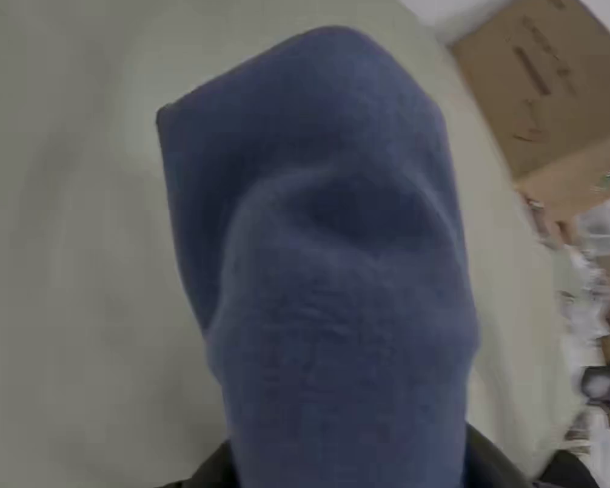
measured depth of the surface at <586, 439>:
69 centimetres.
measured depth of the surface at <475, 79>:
94 centimetres.
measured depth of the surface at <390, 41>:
61 centimetres.
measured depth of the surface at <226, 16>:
31 centimetres.
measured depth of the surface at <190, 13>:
28 centimetres.
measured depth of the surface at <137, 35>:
24 centimetres.
